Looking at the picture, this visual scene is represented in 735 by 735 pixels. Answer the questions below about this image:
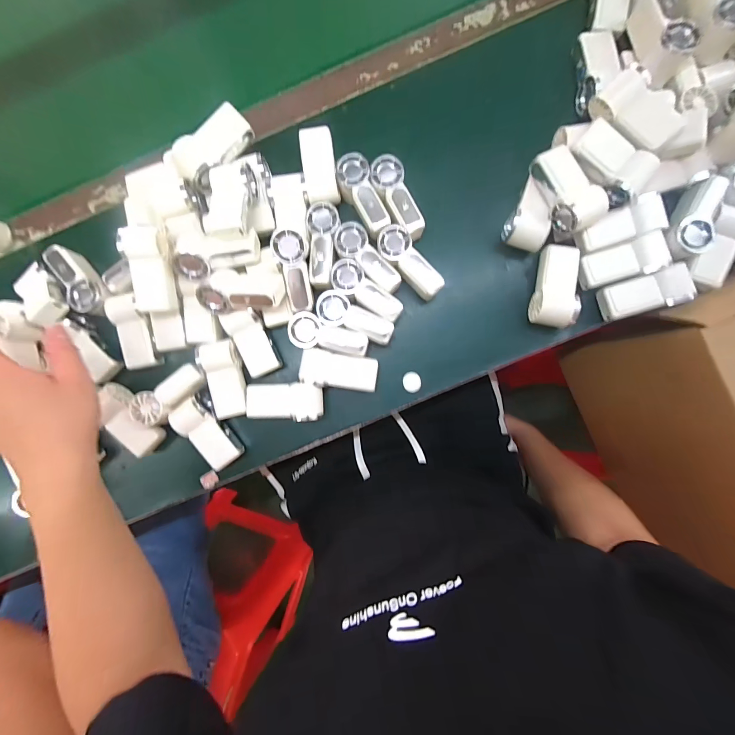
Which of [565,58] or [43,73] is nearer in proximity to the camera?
[565,58]

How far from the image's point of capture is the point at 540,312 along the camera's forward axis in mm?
386

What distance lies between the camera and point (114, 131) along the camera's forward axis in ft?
1.824

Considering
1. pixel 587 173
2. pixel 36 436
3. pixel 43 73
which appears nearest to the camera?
pixel 36 436

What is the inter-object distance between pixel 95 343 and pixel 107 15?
1.560ft

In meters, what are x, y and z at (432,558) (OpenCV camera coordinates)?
(0.058, 0.170, 0.301)

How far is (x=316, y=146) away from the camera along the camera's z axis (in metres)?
0.414

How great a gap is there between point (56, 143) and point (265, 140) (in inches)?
14.96

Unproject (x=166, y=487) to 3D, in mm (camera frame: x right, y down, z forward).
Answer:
(-266, 159, 447)

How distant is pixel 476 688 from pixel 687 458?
1.333 ft

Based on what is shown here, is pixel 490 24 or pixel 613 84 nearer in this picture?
pixel 613 84

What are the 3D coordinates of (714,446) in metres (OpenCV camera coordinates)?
(0.405, 0.093, 0.393)

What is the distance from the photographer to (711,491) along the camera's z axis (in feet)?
1.368

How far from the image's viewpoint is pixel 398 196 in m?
0.391

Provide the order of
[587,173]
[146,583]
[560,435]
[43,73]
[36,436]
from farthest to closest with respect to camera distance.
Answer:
1. [560,435]
2. [43,73]
3. [587,173]
4. [146,583]
5. [36,436]

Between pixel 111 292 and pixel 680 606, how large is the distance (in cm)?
60.4

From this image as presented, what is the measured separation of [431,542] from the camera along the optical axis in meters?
0.320

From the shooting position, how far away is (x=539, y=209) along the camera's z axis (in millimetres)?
391

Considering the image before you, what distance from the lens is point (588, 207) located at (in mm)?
367

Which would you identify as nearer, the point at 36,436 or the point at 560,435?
the point at 36,436

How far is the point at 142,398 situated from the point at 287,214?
0.281m

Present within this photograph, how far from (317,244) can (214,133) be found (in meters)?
0.167

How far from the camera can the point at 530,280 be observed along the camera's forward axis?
420 millimetres
